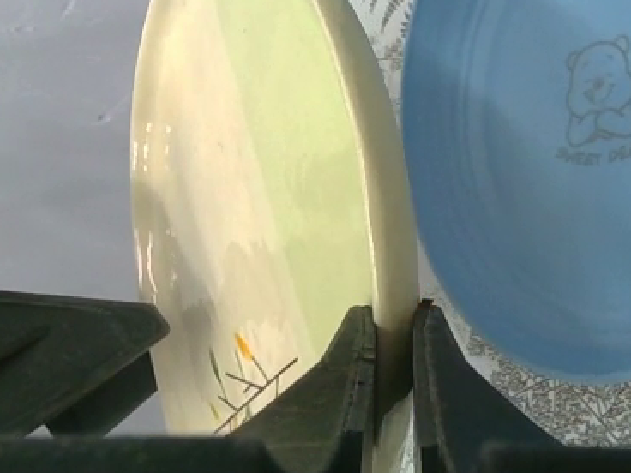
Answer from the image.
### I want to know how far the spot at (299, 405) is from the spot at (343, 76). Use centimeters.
7.1 centimetres

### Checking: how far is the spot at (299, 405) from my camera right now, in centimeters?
9.1 centimetres

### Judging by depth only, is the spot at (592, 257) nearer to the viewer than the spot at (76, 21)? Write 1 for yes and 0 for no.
1

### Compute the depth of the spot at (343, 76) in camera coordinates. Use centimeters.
13.5 centimetres

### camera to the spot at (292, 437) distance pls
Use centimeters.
7.9 centimetres

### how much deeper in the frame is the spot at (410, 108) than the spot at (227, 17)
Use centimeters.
9.2 centimetres

